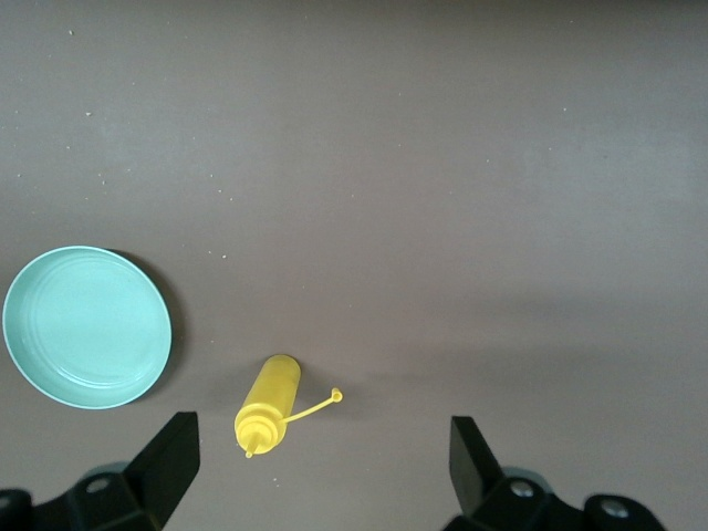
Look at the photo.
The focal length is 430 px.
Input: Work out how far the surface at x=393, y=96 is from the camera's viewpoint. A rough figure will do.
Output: 484 millimeters
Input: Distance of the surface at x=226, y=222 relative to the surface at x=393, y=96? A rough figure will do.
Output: 242 millimeters
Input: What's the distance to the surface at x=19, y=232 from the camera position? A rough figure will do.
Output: 511 millimeters
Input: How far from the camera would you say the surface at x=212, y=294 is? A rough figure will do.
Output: 519 millimeters
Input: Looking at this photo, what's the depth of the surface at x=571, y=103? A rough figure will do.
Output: 483 millimeters
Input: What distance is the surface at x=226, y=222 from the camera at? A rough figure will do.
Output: 506 millimeters
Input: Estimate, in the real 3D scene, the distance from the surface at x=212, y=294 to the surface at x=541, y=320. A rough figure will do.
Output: 400 millimeters
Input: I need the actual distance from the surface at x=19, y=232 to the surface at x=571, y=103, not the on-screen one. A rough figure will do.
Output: 668 millimeters
